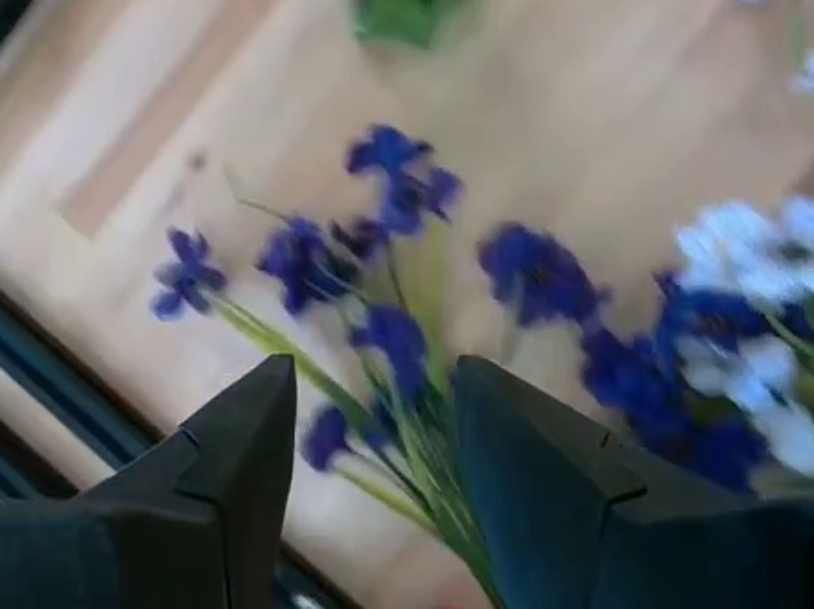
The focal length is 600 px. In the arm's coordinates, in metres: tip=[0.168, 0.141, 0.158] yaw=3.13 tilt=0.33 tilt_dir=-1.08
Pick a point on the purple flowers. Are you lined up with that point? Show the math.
Purple flowers: at (393, 339)
Spot straight below the gripper: (411, 303)
Gap right in the image ~ -0.008 m
Gap up in the image ~ -0.015 m
Image right, in the arm's axes = (cos(yaw), sin(yaw)) = (cos(3.13), sin(3.13)) = (-1.000, 0.012)
Image up, in the arm's axes = (-sin(yaw), cos(yaw)) = (-0.012, -1.000)
Move = gap right * image right + gap up * image up = -0.008 * (-1.000, 0.012) + (-0.015) * (-0.012, -1.000) = (0.008, 0.015) m
Target = tip + move = (0.168, 0.141) + (0.008, 0.015) = (0.176, 0.156) m
Length of the move = sqrt(0.008**2 + 0.015**2) = 0.017 m
Lined up (within 0.02 m)? 0.017 < 0.02, so yes
